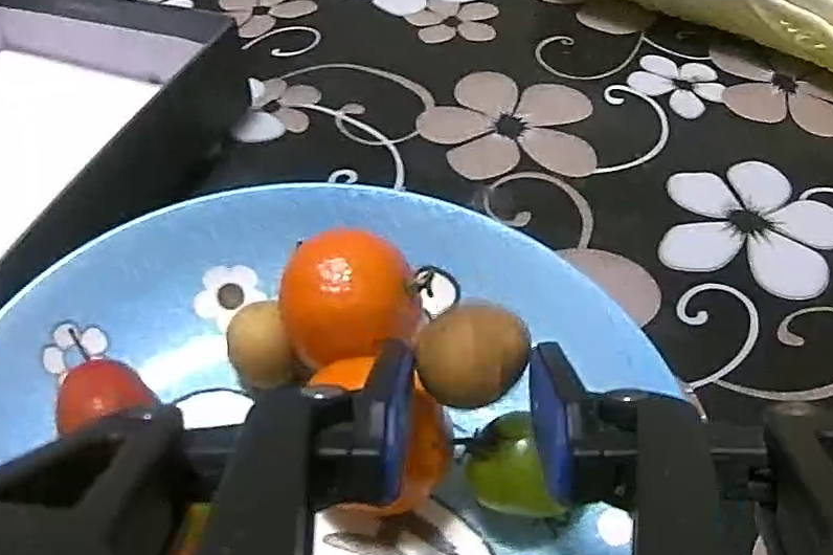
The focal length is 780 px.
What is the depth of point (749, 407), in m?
0.215
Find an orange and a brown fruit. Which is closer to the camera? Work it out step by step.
Orange: pixel (345, 290), depth: about 19.4 cm
Brown fruit: pixel (473, 352), depth: about 13.2 cm
Comparison: 13.2 < 19.4
Closer to the camera: brown fruit
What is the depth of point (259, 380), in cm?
20.7
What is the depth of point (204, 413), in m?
0.208
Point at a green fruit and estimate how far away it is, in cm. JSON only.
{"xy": [502, 466], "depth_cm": 16.5}
